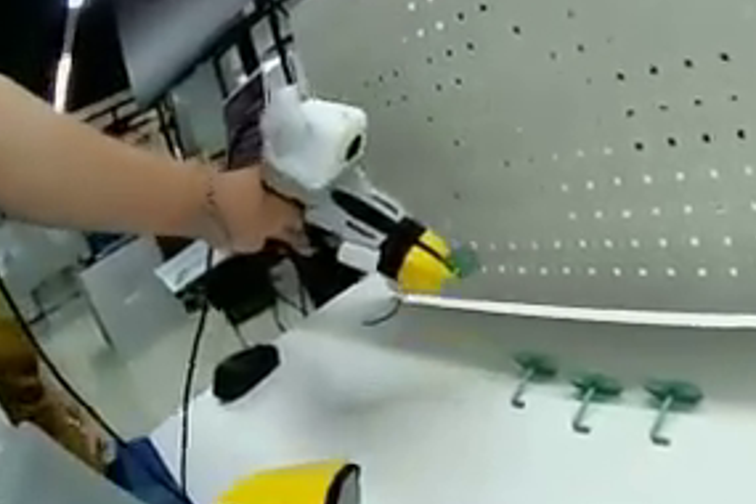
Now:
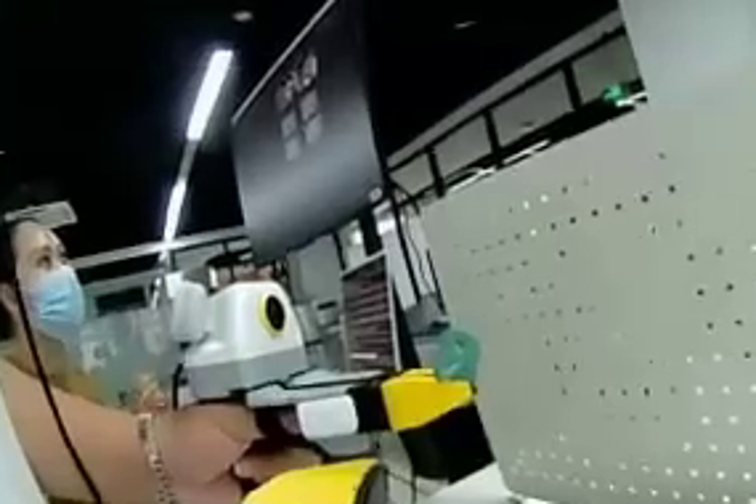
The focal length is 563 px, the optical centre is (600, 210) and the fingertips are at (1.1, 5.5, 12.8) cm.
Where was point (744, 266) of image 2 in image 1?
[609, 51]
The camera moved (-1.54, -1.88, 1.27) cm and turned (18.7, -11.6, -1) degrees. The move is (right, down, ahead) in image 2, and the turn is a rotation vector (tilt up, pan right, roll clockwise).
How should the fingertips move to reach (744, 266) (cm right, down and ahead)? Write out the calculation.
Match in image 1: (609, 51)
Lens distortion: too large to triangulate
Depth ≈ 37.8 cm
Right of the camera ≈ 9.9 cm
Down from the camera ≈ 3.9 cm
Offset = (right, down, depth) − fingertips = (9.9, 3.9, 37.8) − (1.1, 5.5, 12.8) = (8.8, -1.6, 25.0) cm
Would the fingertips close on that exact spot? no
